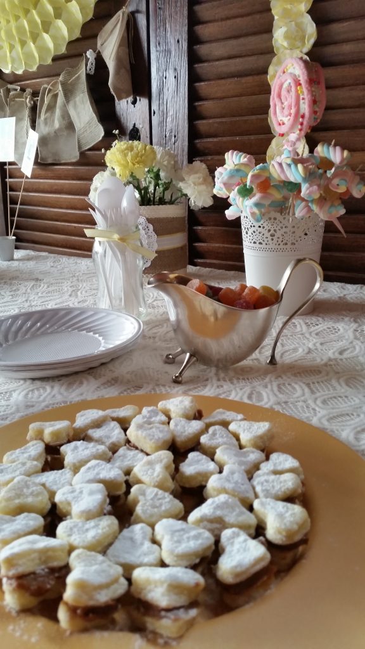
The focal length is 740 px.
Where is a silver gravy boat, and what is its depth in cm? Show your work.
Position in the image: (222, 322)
Edges: (173, 328), (313, 296)
Apparent size = √((313 − 173)² + (328 − 296)²) = 144 px
Actual size ≈ 14.9 cm
Distance = focal length × actual size / apparent size = 740 × 14.9 / 144 = 76.6 cm
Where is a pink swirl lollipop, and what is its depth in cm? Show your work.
Position in the image: (297, 97)
Edges: (290, 132), (304, 59)
Apparent size = √((304 − 290)² + (132 − 59)²) = 74 px
Actual size ≈ 9.6 cm
Distance = focal length × actual size / apparent size = 740 × 9.6 / 74 = 96.0 cm
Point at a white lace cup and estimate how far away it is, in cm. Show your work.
Position in the image: (280, 254)
Edges: (270, 213), (302, 314)
Apparent size = √((302 − 270)² + (314 − 213)²) = 106 px
Actual size ≈ 13.6 cm
Distance = focal length × actual size / apparent size = 740 × 13.6 / 106 = 94.9 cm
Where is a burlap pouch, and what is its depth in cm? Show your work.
Position in the image: (81, 106)
Edges: (71, 68), (91, 146)
Apparent size = √((91 − 71)² + (146 − 68)²) = 81 px
Actual size ≈ 14.6 cm
Distance = focal length × actual size / apparent size = 740 × 14.6 / 81 = 133.4 cm
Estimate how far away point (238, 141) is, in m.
1.149
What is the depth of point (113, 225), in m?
0.904
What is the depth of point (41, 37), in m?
1.315
